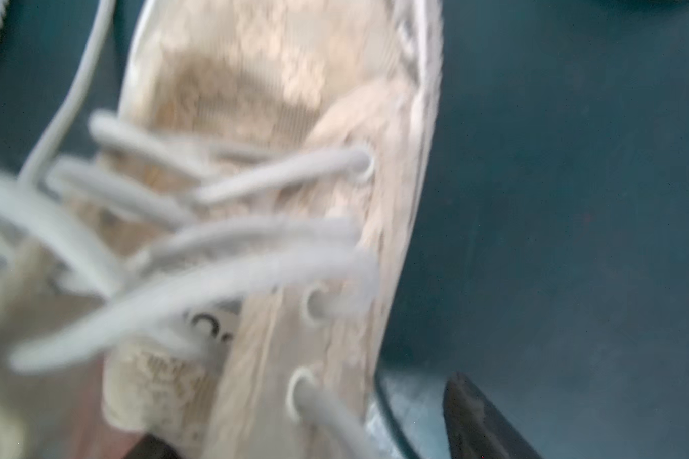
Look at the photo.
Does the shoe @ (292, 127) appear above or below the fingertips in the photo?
above
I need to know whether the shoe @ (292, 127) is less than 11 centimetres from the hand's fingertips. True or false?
true
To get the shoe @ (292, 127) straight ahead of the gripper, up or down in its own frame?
up
